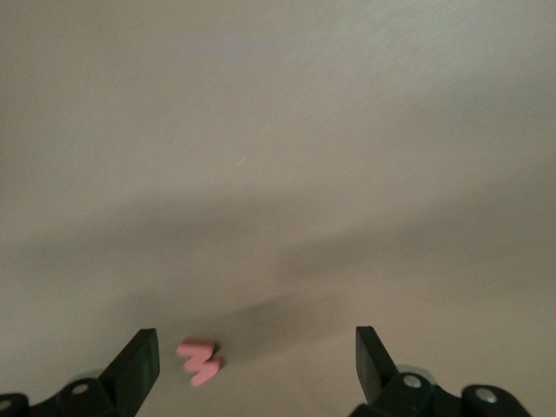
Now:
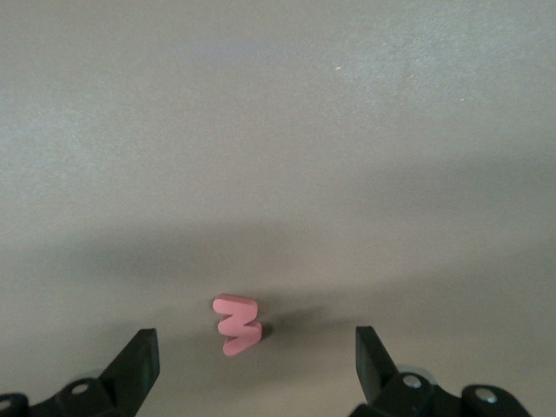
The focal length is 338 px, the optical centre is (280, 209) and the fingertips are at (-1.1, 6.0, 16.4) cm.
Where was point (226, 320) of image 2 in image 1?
[189, 360]
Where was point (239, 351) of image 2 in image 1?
[202, 382]
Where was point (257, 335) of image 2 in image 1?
[216, 368]
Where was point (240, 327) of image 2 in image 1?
[201, 364]
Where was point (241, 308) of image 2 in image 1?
[201, 350]
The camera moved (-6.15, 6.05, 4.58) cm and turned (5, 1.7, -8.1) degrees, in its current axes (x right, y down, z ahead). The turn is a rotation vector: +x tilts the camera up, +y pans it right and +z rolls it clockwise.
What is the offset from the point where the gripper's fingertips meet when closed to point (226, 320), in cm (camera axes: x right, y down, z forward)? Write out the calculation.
Match in image 1: (189, 360)
Lens distortion: small
Without the rotation = (189, 360) rotated by (-5, -1.7, 8.1) degrees = (150, 382)
Parallax in x = 150 - 226 = -76 px
Pixels from centre = 150 - 280 = -130 px
Depth = (focal length × move right - pixels from centre × move ahead) / parallax = (338 × (-6.15) - (-130) × 4.58) / (-76) = (-2078.7 - (-595.4)) / (-76) = -1483.3 / (-76) = 19.5 cm
Right of the camera = (x - centre x) × depth / focal length = (226 - 280) × 19.5 / 338 = -3.1 cm
Down from the camera = (y - centre y) × depth / focal length = (320 - 209) × 19.5 / 338 = 6.4 cm
From the fingertips = (right, down, depth) - fingertips = (-3.1, 6.4, 19.5) - (-1.1, 6.0, 16.4) = (-2.0, 0.4, 3.1) cm
Would the fingertips close on that exact spot? no
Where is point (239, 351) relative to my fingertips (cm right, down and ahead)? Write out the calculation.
Match in image 1: (202, 382)
Lens distortion: small
Without the rotation = (202, 382) rotated by (-5, -1.7, 8.1) degrees = (160, 408)
Parallax in x = 160 - 239 = -79 px
Pixels from centre = 160 - 280 = -120 px
Depth = (focal length × move right - pixels from centre × move ahead) / parallax = (338 × (-6.15) - (-120) × 4.58) / (-79) = (-2078.7 - (-549.6)) / (-79) = -1529.1 / (-79) = 19.4 cm
Right of the camera = (x - centre x) × depth / focal length = (239 - 280) × 19.4 / 338 = -2.4 cm
Down from the camera = (y - centre y) × depth / focal length = (351 - 209) × 19.4 / 338 = 8.2 cm
From the fingertips = (right, down, depth) - fingertips = (-2.4, 8.2, 19.4) - (-1.1, 6.0, 16.4) = (-1.3, 2.2, 3.0) cm
Would the fingertips close on that exact spot? no
